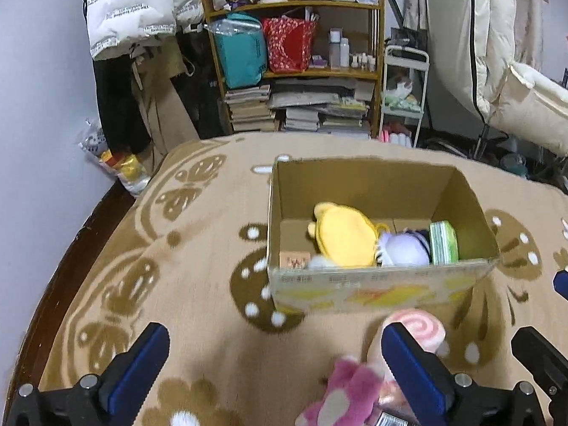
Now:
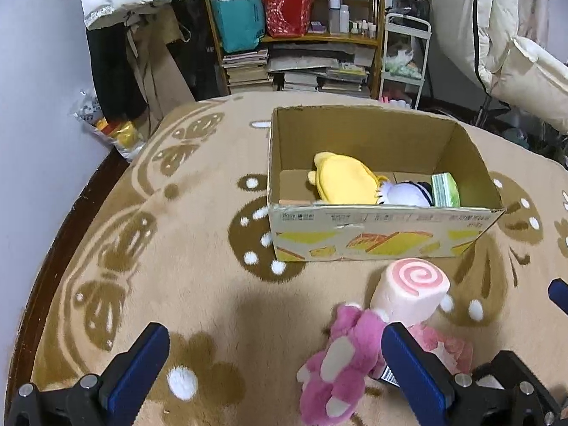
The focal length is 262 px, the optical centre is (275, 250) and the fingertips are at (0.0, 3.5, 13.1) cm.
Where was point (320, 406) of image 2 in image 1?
out of view
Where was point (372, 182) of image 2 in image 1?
[371, 233]
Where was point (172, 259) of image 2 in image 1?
[175, 308]
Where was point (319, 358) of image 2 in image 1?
[316, 407]
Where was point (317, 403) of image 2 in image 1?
out of view
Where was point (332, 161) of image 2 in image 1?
[332, 214]
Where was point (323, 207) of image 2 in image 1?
[321, 271]
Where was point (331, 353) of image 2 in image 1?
[328, 404]
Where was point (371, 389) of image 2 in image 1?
out of view
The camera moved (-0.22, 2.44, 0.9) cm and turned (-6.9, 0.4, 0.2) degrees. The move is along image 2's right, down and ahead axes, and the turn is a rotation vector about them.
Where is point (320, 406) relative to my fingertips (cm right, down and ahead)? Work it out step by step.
Same point in image 1: out of view, so can't triangulate
Estimated depth ≈ 18.4 cm
Right of the camera ≈ 3.7 cm
Down from the camera ≈ 12.7 cm
Offset = (right, down, depth) - fingertips = (3.7, 12.7, 18.4) - (0.0, 3.5, 13.1) = (3.7, 9.2, 5.3) cm
Between the fingers? no
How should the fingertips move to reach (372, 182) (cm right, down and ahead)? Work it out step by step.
Same point in image 1: (371, 233)
Lens distortion: too large to triangulate
Estimated depth ≈ 29.7 cm
Right of the camera ≈ 11.8 cm
Down from the camera ≈ -8.3 cm
Offset = (right, down, depth) - fingertips = (11.8, -8.3, 29.7) - (0.0, 3.5, 13.1) = (11.8, -11.8, 16.6) cm
Between the fingers? no
